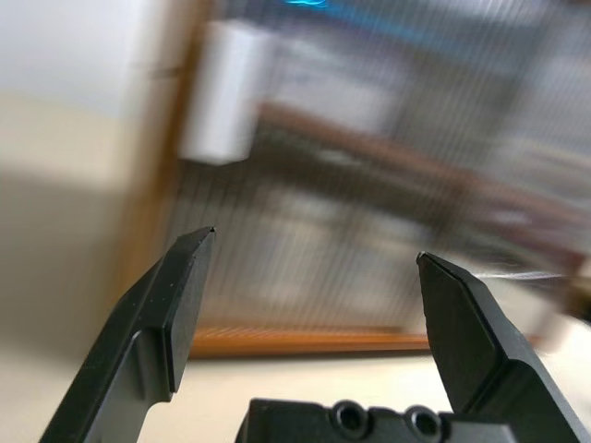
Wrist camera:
Of the spot at pixel x=108, y=379 and the spot at pixel x=350, y=290, the shallower in depth is the spot at pixel x=108, y=379.
Between the spot at pixel x=488, y=341 and the spot at pixel x=208, y=212, the one more in the foreground is the spot at pixel x=488, y=341.
Seen from the camera, the spot at pixel x=137, y=329 lies at a depth of 0.066 m.
Comparing the spot at pixel x=381, y=417 and the spot at pixel x=310, y=254, the smaller distance from the camera belongs to the spot at pixel x=381, y=417.
The spot at pixel x=381, y=417 and the spot at pixel x=310, y=254 are 0.159 m apart.
